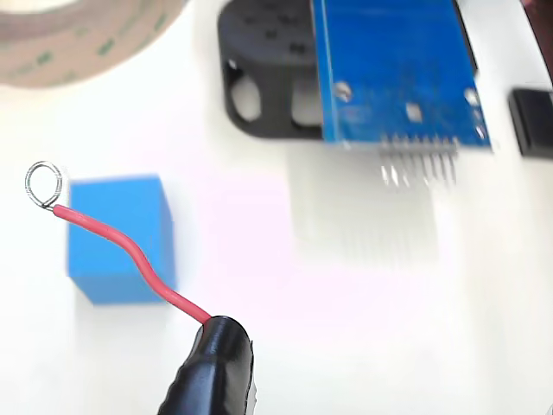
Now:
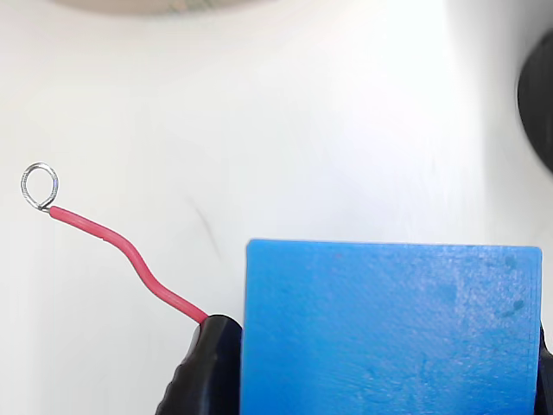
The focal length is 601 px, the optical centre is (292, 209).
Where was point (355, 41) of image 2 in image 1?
[140, 91]
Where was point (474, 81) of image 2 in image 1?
[197, 100]
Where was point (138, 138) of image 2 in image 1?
[44, 141]
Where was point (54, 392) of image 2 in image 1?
out of view
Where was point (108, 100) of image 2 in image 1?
[32, 127]
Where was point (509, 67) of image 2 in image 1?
[217, 91]
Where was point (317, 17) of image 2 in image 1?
[124, 83]
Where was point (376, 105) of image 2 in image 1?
[147, 117]
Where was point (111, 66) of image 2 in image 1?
[33, 112]
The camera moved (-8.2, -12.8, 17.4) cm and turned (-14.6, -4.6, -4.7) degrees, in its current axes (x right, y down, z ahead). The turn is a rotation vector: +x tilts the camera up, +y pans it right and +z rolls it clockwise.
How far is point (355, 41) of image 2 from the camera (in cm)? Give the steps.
Same point in image 1: (140, 91)
Lens distortion: too large to triangulate
Depth by eye ~ 18.3 cm
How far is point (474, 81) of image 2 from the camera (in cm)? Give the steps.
Same point in image 1: (197, 100)
Lens distortion: too large to triangulate
Depth by eye ~ 18.1 cm
